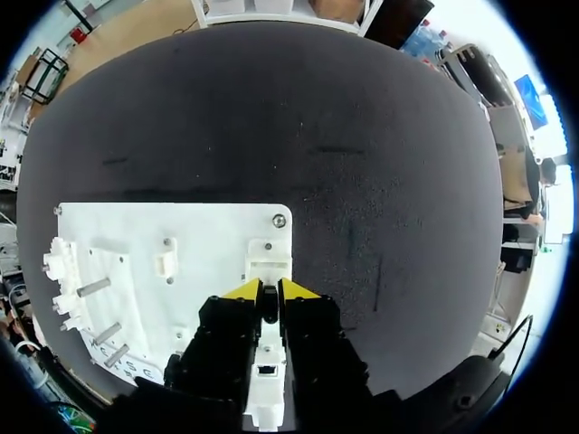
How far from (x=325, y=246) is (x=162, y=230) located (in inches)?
5.10

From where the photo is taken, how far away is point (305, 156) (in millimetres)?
146

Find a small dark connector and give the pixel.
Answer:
[270,306]

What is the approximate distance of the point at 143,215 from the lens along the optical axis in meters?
0.129

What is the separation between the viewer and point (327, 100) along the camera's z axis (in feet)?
0.487

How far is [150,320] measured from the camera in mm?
126

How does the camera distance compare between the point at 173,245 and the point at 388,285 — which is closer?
the point at 173,245

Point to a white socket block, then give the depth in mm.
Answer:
[269, 368], 115 mm

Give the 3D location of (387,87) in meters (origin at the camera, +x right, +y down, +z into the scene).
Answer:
(0.121, -0.138, 0.154)

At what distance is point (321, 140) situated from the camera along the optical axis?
0.484 feet

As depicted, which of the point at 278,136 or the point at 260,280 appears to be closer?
the point at 260,280

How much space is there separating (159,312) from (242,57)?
10.02 inches

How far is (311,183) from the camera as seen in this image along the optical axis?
14.6 cm

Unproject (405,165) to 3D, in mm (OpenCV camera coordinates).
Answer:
(123, -44, 153)

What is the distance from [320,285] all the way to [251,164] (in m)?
0.111

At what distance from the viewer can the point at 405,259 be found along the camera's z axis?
0.498 ft

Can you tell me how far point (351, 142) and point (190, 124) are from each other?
140 mm

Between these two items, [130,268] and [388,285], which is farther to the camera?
[388,285]

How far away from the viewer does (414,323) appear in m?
0.153
